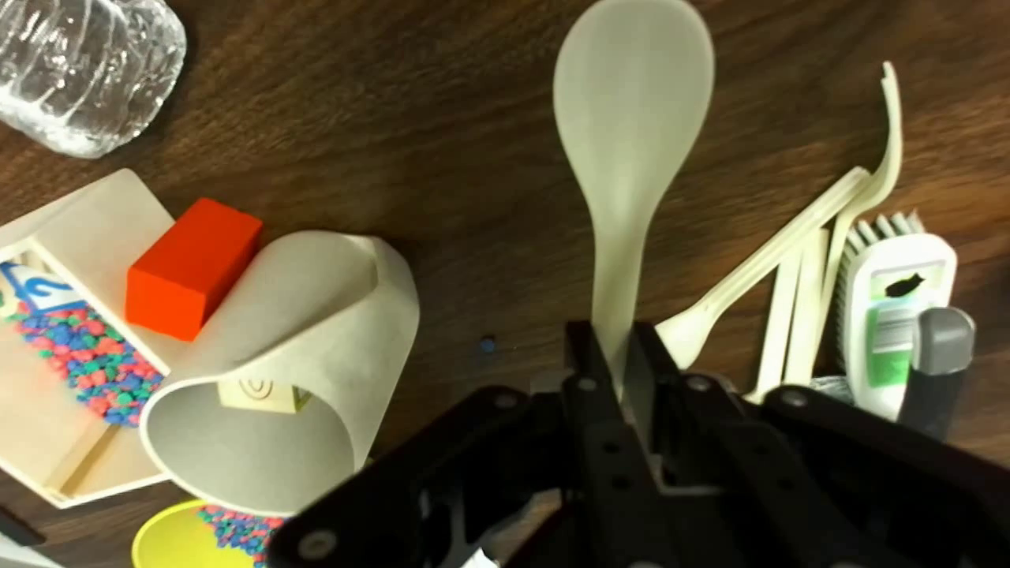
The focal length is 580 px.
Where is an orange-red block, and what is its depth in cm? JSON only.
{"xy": [177, 276], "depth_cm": 22.6}
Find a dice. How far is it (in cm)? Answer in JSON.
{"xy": [259, 396], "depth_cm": 25.6}
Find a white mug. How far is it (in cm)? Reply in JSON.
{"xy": [367, 348], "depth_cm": 20.2}
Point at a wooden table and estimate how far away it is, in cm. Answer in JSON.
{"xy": [457, 143], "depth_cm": 24.5}
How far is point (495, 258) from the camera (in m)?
0.278
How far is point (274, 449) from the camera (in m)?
0.253
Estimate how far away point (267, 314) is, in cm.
21.5
